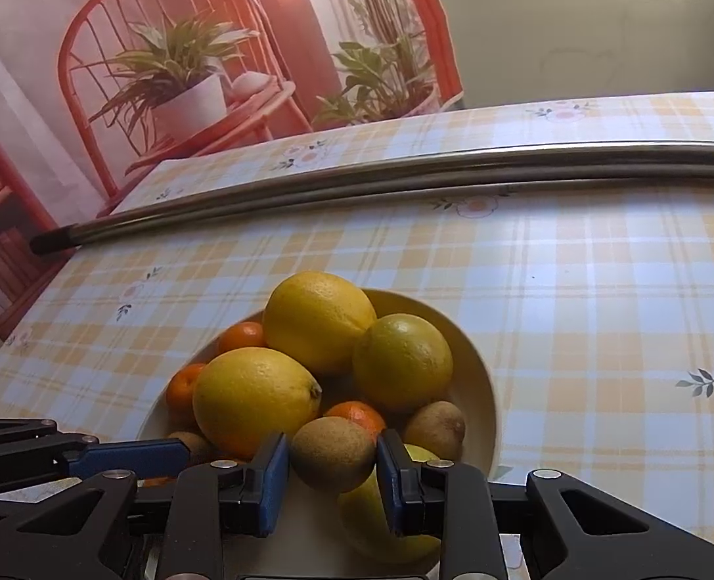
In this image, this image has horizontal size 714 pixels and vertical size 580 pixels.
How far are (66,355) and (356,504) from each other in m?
0.355

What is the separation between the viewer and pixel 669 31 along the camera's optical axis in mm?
1023

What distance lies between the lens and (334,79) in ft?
3.251

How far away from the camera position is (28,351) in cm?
43.2

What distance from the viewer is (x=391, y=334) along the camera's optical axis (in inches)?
8.68

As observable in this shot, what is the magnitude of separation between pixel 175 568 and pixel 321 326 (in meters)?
0.186

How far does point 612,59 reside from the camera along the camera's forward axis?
1.149m

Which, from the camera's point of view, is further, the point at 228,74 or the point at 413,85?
the point at 413,85

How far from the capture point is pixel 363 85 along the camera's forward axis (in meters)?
1.037

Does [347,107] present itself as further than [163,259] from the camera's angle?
Yes

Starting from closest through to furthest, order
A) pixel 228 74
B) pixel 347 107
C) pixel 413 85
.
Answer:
pixel 228 74, pixel 347 107, pixel 413 85

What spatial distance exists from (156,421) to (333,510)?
121mm

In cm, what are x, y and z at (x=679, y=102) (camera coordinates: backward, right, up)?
(-38.1, 31.7, 18.9)

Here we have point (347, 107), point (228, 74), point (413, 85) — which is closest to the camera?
point (228, 74)

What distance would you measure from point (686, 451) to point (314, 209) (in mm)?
340

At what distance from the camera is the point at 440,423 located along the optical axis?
0.663 feet

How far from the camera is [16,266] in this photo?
2.209 ft

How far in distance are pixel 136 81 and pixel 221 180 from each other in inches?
14.10

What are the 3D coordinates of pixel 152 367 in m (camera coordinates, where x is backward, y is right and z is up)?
(-0.339, -0.151, -0.056)

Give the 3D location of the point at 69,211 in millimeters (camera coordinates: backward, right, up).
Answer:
(-716, -478, 141)

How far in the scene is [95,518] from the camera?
6.6 cm

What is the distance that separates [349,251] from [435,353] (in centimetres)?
16.2

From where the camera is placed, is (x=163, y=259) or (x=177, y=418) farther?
(x=163, y=259)
